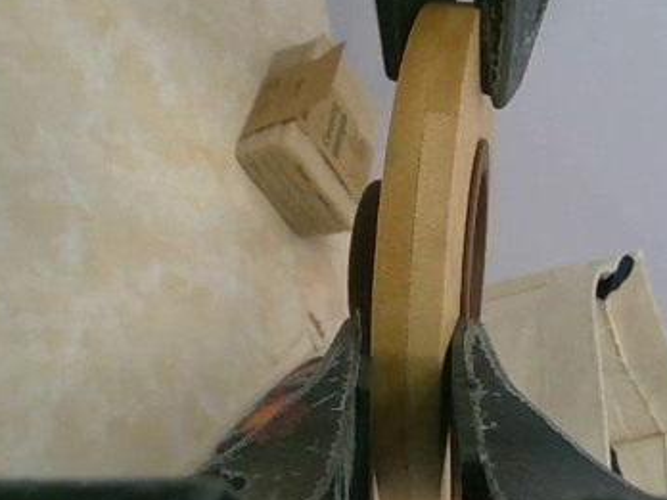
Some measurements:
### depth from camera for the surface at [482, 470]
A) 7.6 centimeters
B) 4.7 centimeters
A

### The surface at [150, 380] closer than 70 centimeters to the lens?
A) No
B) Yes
B

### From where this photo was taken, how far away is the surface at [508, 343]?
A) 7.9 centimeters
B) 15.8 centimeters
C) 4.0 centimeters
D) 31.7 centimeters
D

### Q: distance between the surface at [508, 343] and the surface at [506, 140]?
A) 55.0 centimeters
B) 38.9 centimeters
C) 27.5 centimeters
B

